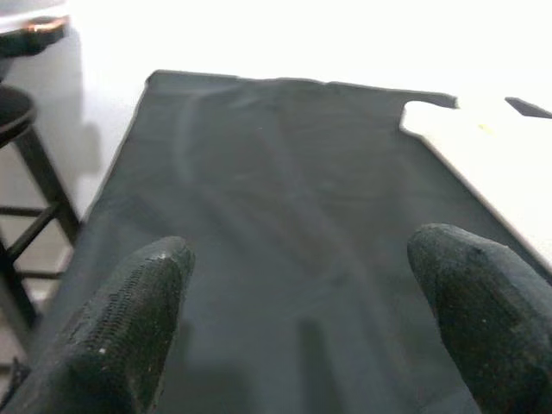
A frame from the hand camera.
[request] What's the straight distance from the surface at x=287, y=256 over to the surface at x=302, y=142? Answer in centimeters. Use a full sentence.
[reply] In the real scene, the surface at x=287, y=256 and the surface at x=302, y=142 are separated by 22.2 cm, point to point.
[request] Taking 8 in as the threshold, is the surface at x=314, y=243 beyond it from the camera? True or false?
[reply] true
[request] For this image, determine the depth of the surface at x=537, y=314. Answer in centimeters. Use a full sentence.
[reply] From the lens, the surface at x=537, y=314 is about 6.1 cm away.
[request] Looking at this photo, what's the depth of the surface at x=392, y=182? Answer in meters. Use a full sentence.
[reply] The surface at x=392, y=182 lies at roughly 0.403 m from the camera.
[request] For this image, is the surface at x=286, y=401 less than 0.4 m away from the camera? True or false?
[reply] true
